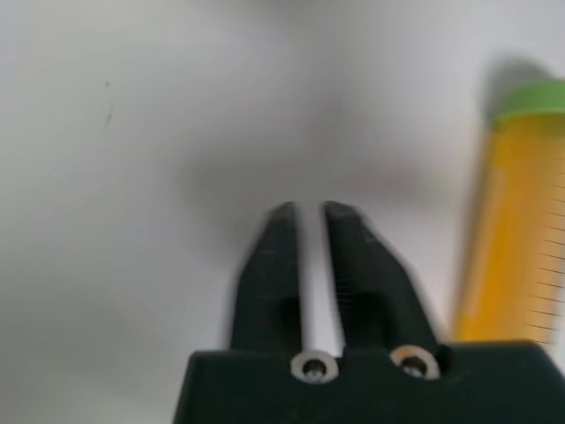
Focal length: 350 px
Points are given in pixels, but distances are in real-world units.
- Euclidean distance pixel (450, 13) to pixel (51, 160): 15.0 centimetres
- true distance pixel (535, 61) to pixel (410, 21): 5.4 centimetres
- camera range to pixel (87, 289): 11.2 centimetres
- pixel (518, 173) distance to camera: 13.6 centimetres
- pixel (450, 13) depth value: 13.0 centimetres
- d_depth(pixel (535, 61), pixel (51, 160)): 2.7 centimetres
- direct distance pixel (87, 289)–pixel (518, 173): 16.4 centimetres
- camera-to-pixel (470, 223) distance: 13.5 centimetres
